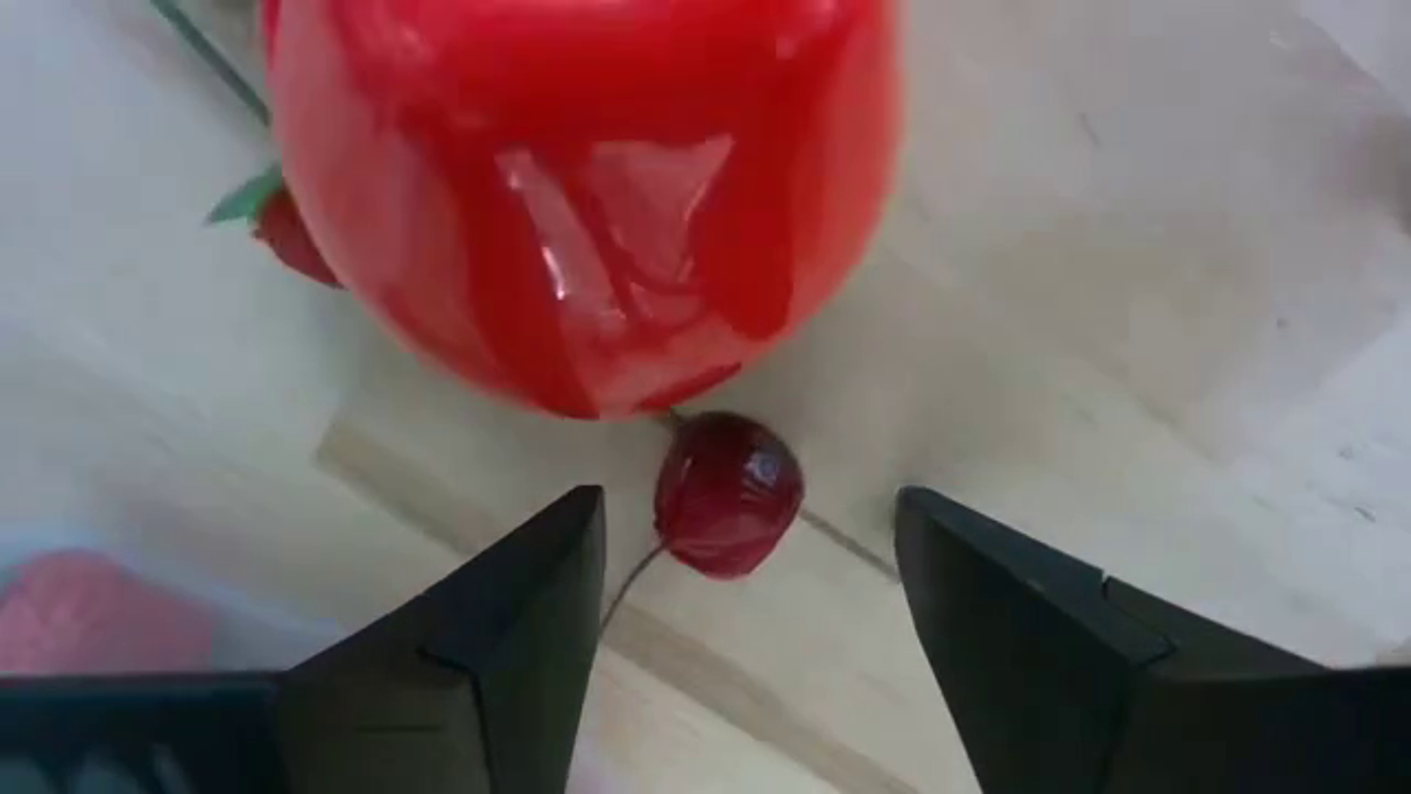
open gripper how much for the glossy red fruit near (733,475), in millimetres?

Approx. 19 millimetres.

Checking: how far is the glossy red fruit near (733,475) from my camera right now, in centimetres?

Approx. 9.4 centimetres.

